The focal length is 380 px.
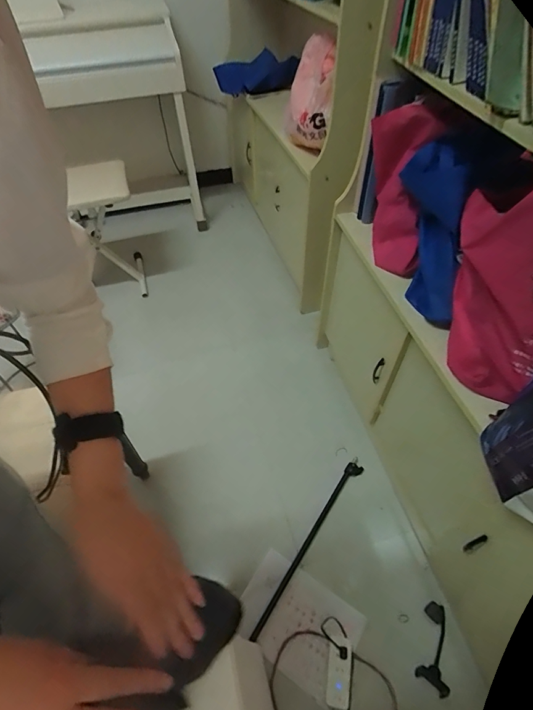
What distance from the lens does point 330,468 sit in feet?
4.188

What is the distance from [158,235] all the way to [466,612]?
2.062 m

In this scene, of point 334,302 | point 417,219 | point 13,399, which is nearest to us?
point 13,399

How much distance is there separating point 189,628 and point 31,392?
641 mm

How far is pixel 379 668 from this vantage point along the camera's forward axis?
2.862ft

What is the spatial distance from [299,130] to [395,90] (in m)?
0.496

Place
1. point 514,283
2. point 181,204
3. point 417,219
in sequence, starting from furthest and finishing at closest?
point 181,204, point 417,219, point 514,283

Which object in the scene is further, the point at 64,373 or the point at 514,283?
the point at 514,283

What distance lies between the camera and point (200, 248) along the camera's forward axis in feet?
6.943

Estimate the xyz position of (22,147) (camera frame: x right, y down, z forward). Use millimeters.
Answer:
(-110, -94, 169)

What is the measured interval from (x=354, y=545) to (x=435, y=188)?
3.085 feet

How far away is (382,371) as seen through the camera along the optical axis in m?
1.053

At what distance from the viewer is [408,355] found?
0.891 meters

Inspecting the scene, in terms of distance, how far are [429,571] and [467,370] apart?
0.638 m

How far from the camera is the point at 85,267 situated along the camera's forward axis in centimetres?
34.0

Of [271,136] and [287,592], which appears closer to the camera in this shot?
[287,592]

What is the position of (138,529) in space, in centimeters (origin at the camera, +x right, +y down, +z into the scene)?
(-11.7, 15.9, 34.2)

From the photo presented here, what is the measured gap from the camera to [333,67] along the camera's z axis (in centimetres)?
106.9

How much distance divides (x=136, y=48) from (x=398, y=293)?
1.560 m

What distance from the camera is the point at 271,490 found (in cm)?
132.8

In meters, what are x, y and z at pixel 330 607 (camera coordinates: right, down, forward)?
(0.164, 0.651, 0.965)

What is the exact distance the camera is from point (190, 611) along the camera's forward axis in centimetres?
32.3

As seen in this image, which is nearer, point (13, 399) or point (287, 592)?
point (13, 399)
